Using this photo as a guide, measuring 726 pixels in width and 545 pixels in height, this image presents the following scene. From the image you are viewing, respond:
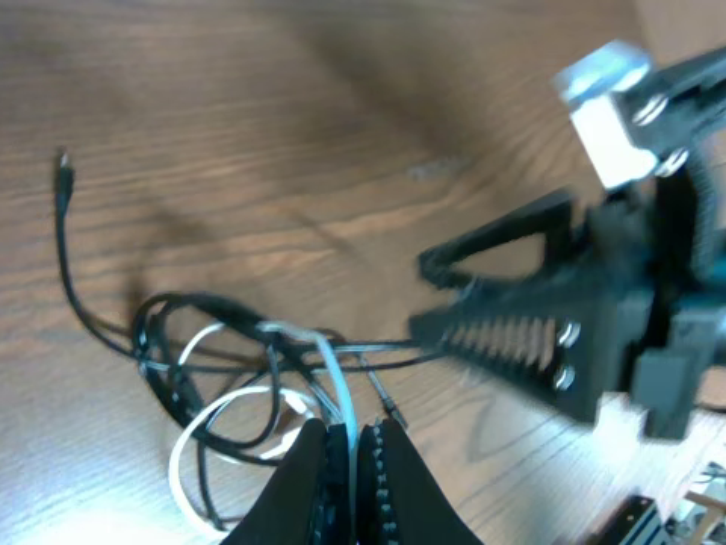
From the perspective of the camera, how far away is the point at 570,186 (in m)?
0.581

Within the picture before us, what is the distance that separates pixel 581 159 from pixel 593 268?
1.587 ft

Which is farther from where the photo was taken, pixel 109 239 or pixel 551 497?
pixel 551 497

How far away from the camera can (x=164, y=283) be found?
31.5 centimetres

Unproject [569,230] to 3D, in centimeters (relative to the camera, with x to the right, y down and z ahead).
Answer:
(9.3, -1.9, 22.2)

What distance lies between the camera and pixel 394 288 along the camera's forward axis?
418 millimetres

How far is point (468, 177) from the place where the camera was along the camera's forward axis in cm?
48.5

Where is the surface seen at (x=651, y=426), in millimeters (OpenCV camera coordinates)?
(103, 55, 176)

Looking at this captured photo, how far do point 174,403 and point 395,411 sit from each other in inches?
6.96

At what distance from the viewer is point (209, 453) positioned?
318mm

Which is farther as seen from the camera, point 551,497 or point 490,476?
point 551,497

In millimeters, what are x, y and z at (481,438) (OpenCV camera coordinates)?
(109, 153, 454)

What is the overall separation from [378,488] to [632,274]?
0.136 metres

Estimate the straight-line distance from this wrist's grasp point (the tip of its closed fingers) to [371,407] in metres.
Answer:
0.305

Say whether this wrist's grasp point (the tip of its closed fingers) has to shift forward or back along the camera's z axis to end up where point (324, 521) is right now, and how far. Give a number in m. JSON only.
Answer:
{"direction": "back", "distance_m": 0.024}

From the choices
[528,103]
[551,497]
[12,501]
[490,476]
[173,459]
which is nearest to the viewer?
[12,501]

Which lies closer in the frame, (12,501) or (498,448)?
(12,501)

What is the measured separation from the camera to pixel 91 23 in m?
0.308

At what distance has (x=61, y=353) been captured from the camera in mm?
278

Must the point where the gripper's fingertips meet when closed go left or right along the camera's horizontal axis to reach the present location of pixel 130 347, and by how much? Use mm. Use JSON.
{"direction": "left", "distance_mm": 141}

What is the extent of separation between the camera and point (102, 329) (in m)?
0.292

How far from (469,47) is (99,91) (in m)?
0.365

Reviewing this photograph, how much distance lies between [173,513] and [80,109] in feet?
0.843

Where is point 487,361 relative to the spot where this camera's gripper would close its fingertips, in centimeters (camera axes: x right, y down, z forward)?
(5.3, 0.2, 10.6)

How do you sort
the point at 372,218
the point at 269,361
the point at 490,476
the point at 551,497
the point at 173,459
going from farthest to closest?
1. the point at 551,497
2. the point at 490,476
3. the point at 372,218
4. the point at 269,361
5. the point at 173,459

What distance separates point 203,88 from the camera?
0.345 meters

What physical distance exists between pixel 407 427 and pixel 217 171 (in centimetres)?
25.2
